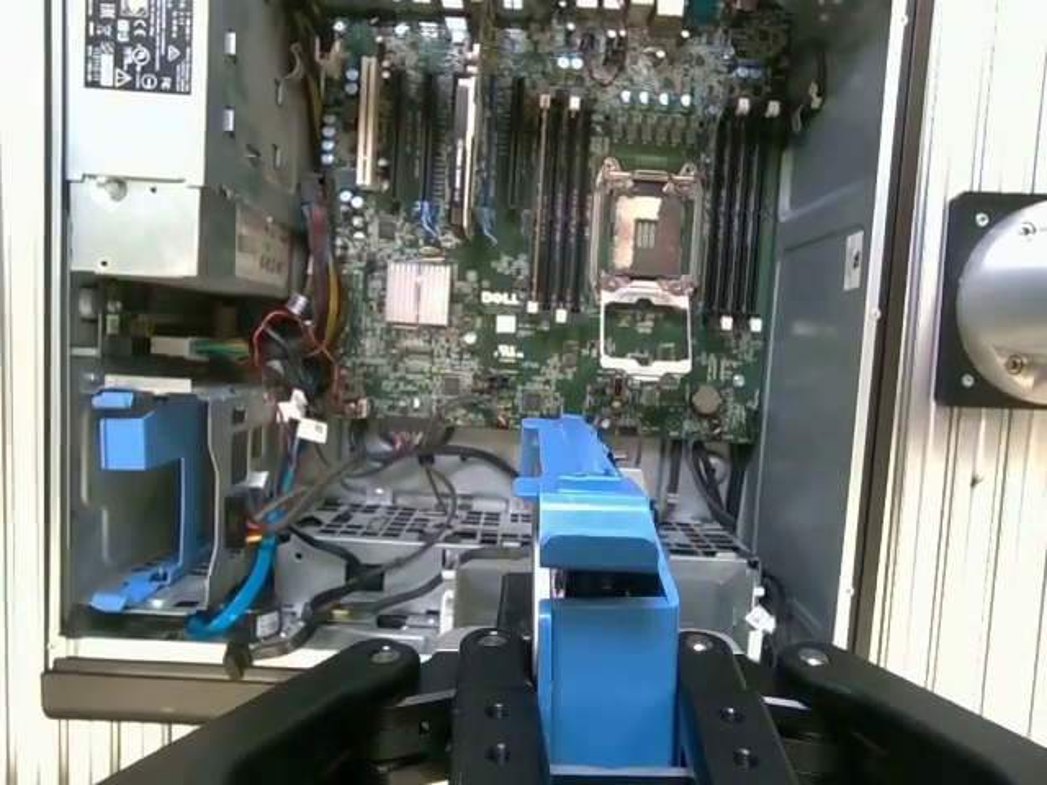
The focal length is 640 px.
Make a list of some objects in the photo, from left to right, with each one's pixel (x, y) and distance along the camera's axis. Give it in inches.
- blue cable: [197, 627], 12.9 in
- black RAM slot: [429, 115], 17.4 in
- black RAM slot: [514, 179], 17.4 in
- black RAM slot: [539, 255], 17.8 in
- black RAM slot: [553, 174], 17.6 in
- green motherboard: [557, 215], 17.7 in
- black RAM slot: [566, 151], 17.5 in
- black RAM slot: [576, 259], 17.8 in
- black RAM slot: [718, 215], 17.7 in
- black RAM slot: [741, 177], 17.6 in
- black RAM slot: [748, 293], 17.8 in
- round silver metal device: [1002, 318], 17.6 in

